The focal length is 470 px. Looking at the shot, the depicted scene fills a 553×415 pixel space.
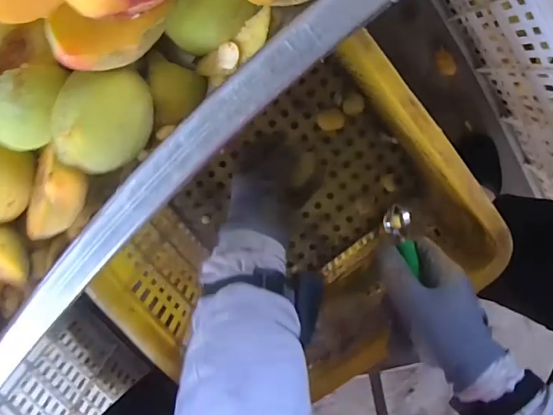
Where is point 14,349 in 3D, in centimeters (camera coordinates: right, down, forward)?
(-17.8, 9.2, 26.9)

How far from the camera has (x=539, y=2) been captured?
0.331m

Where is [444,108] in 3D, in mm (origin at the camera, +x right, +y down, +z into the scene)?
(230, -138, 614)

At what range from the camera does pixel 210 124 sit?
0.216m

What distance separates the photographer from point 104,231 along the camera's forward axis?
0.769 feet

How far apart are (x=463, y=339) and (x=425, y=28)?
42.5cm

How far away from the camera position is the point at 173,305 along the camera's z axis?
0.533 meters

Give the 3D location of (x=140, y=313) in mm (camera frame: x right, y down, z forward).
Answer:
(-143, 108, 467)

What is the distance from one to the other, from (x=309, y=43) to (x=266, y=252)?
246 millimetres

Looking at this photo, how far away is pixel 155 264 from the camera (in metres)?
0.556

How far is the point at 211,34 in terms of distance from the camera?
0.230 metres

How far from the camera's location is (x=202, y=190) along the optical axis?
0.685m

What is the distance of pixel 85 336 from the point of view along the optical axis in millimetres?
731

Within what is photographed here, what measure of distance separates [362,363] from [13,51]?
431mm

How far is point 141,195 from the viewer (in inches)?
8.92

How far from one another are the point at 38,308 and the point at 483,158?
602mm
